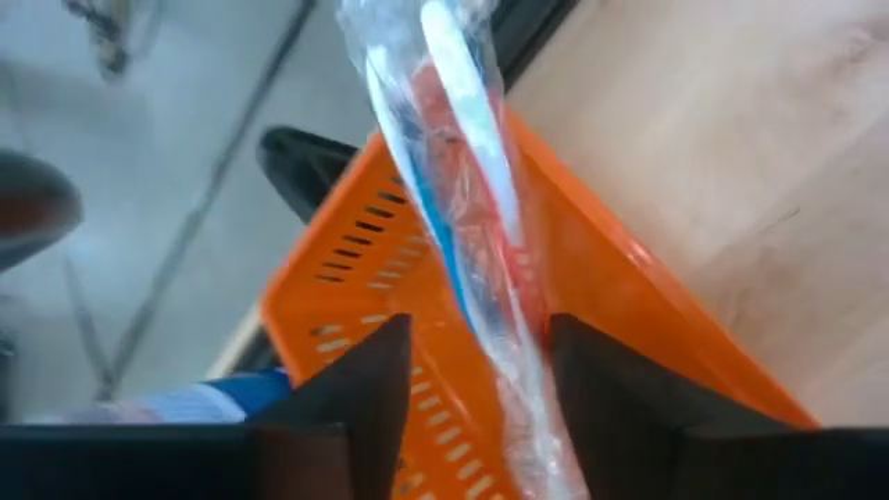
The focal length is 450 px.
If the hand keeps moving straight where it points, how far until the fingertips are level with the orange bin at (403, 278) (cm)? A rough figure will do.
Estimated 7 cm.
If the hand keeps moving straight where it points, how far until the fingertips are level with the wrapped toothbrush at (459, 181) (cm)? A rough figure will do.
Estimated 1 cm.
